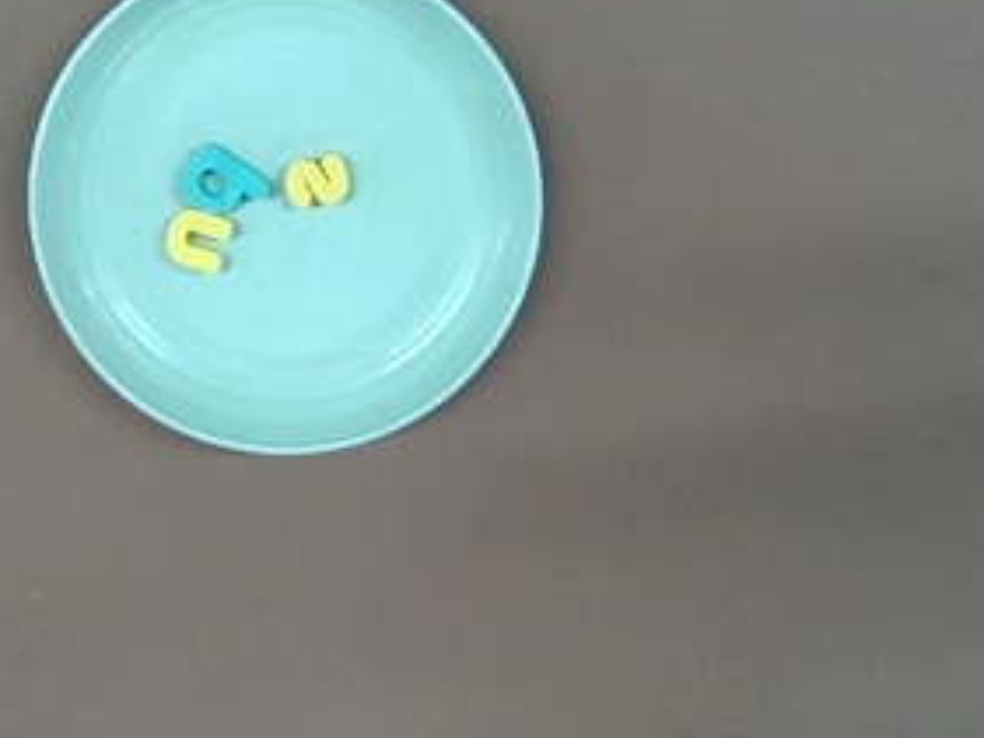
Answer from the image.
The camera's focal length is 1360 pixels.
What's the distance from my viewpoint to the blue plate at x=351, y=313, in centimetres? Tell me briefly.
Along the camera's viewing axis, the blue plate at x=351, y=313 is 55.5 centimetres out.
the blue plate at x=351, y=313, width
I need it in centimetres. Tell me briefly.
The width of the blue plate at x=351, y=313 is 19.9 centimetres.
